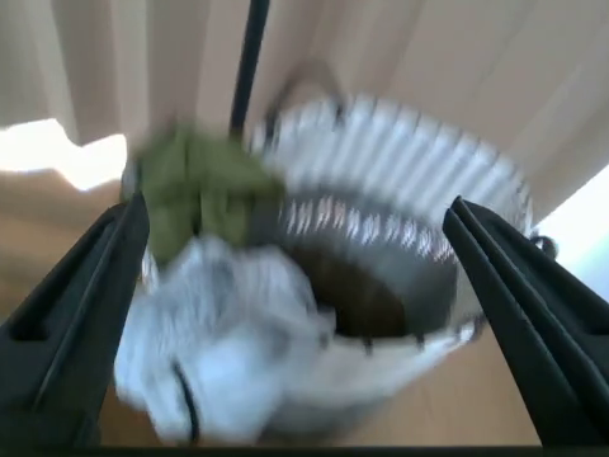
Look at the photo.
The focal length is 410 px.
- Depth of the surface at [600, 276] from the viewer in meters? Return JSON.
- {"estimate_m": 0.906}
- closest to cam between the surface at [353, 243] and the surface at [499, 381]? Return JSON.
- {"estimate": "surface at [353, 243]"}
- I need to know: is the surface at [432, 314] over 1 meter from the camera? Return JSON.
- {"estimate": false}
